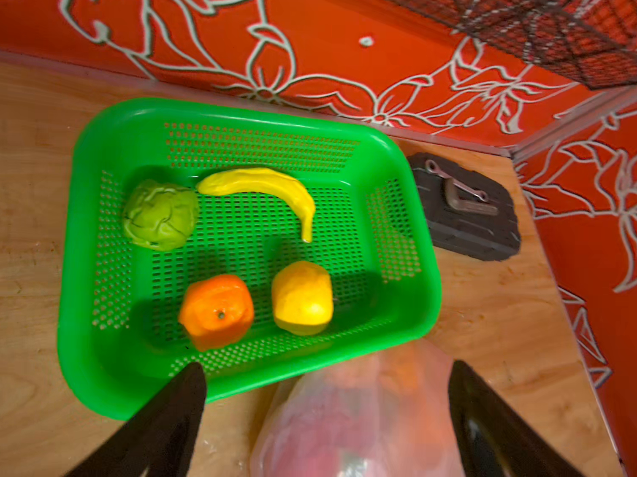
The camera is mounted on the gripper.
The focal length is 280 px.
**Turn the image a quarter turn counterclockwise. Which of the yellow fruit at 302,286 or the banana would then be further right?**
the yellow fruit

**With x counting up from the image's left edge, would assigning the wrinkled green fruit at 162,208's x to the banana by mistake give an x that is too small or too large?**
too small

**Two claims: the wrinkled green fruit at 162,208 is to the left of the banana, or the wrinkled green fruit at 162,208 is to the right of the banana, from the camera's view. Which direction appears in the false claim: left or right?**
right

